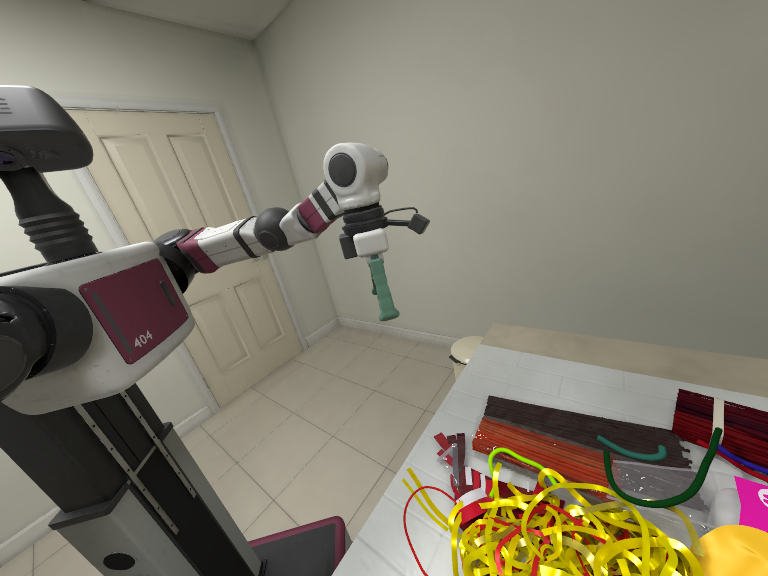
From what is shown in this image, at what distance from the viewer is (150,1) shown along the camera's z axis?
1.55 metres

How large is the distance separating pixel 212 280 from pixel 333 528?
5.672ft

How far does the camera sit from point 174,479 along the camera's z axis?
0.66 m

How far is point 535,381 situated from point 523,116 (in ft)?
4.11

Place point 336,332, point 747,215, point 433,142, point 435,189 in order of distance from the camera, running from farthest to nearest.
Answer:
point 336,332 → point 435,189 → point 433,142 → point 747,215

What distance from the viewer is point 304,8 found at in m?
1.76

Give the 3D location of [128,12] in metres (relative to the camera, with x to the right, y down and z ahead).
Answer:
(-1.456, -1.570, 1.580)

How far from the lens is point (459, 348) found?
1525mm

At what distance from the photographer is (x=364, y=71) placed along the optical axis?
1.70 m

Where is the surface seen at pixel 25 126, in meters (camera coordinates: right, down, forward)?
(-0.457, -0.206, 0.354)

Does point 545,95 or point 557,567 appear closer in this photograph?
point 557,567

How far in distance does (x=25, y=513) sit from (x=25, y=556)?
0.19 m

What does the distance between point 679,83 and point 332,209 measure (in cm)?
142.5

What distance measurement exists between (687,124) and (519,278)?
892 millimetres

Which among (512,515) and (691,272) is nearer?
(512,515)

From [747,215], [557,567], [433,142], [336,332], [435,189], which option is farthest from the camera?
[336,332]

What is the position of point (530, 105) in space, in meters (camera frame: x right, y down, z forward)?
(0.684, -0.852, 1.294)

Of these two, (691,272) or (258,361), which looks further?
(258,361)

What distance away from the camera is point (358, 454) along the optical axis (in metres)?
1.49

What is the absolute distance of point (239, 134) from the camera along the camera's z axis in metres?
2.08

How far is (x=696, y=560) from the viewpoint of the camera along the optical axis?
0.33 metres

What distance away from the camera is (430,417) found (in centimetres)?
161.0

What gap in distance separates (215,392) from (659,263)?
108.98 inches
